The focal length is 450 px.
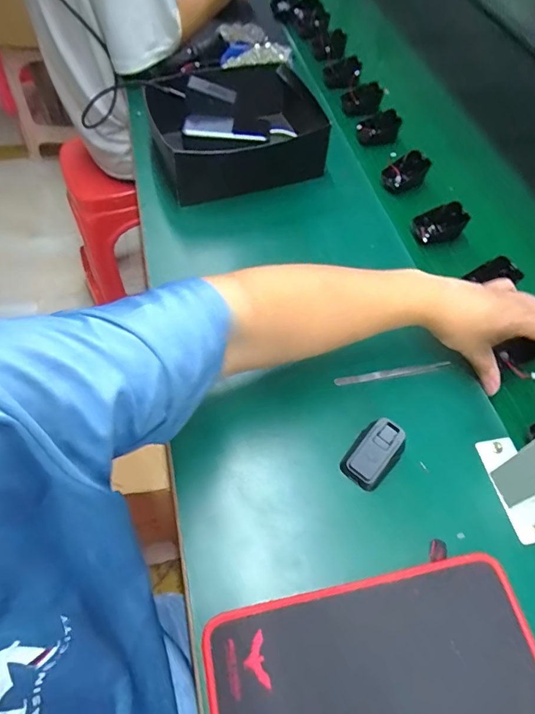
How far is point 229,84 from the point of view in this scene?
2.224ft

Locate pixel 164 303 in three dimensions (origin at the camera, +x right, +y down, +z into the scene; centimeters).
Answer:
(-7.7, -4.0, 33.8)

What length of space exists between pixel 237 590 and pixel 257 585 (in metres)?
0.018

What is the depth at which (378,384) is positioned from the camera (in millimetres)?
504

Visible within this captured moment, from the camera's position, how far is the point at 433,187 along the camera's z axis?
69.2cm

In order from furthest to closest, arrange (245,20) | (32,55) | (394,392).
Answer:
(32,55), (245,20), (394,392)

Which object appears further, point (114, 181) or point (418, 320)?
point (114, 181)

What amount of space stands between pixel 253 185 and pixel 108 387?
0.474m

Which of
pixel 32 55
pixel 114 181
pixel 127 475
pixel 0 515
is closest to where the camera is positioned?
pixel 0 515

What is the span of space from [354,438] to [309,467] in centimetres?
5.7

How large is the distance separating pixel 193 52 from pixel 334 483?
31.68 inches

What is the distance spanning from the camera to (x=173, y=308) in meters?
0.341

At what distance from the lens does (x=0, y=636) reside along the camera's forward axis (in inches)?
8.52

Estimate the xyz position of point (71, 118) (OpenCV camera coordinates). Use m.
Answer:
(-0.822, -0.997, 1.888)

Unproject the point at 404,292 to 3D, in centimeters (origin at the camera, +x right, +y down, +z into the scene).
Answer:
(13.3, -6.2, 43.9)

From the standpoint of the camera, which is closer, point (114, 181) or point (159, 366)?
point (159, 366)

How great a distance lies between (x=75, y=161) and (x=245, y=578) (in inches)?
41.08

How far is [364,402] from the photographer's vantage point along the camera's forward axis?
494mm

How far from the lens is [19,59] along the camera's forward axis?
139.5cm

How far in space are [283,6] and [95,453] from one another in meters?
1.038

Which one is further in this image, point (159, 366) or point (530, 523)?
point (530, 523)

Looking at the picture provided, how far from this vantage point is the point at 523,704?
34.7 cm

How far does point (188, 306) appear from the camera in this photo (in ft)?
1.143
